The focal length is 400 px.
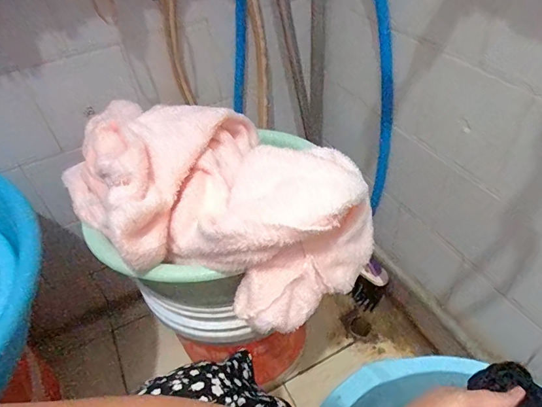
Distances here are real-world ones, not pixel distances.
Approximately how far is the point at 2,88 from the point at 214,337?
0.493m

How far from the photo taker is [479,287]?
2.075 ft

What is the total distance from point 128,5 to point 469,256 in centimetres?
62.0

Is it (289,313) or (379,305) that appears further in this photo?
(379,305)

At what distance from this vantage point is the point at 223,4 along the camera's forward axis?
2.120 feet

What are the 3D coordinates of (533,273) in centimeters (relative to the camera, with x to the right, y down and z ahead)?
(34.3, 9.2, 52.0)

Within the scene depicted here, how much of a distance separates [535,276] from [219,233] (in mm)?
423

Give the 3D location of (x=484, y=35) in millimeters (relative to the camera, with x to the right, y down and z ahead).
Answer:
(250, -196, 466)

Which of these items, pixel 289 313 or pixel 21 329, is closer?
pixel 289 313

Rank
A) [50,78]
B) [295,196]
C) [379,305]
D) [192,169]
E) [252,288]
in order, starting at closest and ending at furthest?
[295,196] < [252,288] < [192,169] < [50,78] < [379,305]

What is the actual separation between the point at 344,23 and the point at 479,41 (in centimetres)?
28.6

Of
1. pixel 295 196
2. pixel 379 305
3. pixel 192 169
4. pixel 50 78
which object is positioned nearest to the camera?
pixel 295 196

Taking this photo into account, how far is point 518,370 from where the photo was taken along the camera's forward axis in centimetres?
29.8

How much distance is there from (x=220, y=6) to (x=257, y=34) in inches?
2.94

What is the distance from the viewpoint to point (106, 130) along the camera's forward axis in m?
0.488

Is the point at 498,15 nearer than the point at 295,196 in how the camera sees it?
No

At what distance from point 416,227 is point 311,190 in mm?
417

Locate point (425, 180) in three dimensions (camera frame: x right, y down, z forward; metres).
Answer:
(0.260, -0.038, 0.672)

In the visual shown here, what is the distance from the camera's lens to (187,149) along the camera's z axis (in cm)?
47.6

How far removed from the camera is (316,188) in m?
0.381

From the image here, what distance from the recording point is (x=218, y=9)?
2.120 feet

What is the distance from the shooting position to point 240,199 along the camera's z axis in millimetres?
398

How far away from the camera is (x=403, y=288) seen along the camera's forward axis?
32.99 inches
